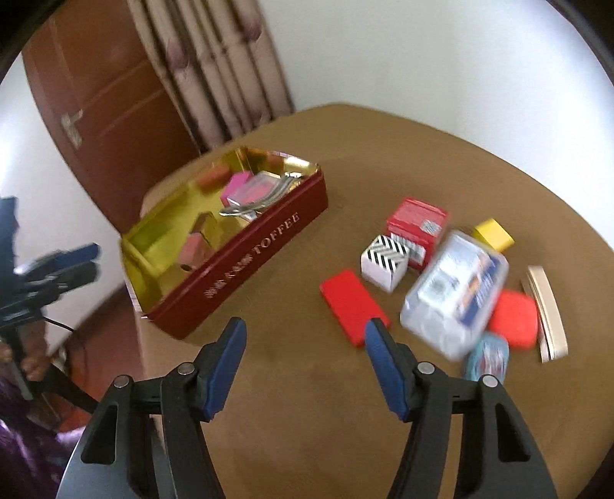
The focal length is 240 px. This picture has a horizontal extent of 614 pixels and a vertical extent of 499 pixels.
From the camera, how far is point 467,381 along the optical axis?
0.07 metres

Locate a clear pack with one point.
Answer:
(454, 295)

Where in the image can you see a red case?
[514,318]

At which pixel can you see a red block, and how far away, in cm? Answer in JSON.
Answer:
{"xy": [353, 304], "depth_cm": 18.1}

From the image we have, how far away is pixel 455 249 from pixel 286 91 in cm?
93.7

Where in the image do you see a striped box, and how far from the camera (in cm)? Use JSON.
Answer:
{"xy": [383, 264], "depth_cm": 18.1}

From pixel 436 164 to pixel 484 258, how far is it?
24.1 centimetres

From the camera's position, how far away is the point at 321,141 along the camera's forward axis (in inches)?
16.97

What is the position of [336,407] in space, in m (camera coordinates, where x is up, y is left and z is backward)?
(-0.113, -0.024, -0.153)

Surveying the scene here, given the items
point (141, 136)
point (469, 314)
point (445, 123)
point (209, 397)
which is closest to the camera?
point (209, 397)

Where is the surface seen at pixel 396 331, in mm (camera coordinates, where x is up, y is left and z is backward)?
(-60, -76, -178)

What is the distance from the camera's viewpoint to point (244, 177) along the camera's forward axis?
0.34m

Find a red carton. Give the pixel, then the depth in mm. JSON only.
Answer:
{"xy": [416, 222], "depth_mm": 180}

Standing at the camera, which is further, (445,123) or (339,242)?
(445,123)

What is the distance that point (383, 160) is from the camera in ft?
1.14

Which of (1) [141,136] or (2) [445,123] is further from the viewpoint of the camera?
(1) [141,136]

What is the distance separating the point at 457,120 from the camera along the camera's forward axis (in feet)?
1.08

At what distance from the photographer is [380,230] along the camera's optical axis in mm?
255

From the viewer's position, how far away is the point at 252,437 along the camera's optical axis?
14.9 cm

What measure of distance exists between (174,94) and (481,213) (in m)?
0.97

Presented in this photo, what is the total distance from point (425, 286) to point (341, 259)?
10.4 centimetres

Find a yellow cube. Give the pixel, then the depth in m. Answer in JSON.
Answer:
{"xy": [492, 234], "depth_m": 0.172}

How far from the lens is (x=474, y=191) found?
0.872 feet
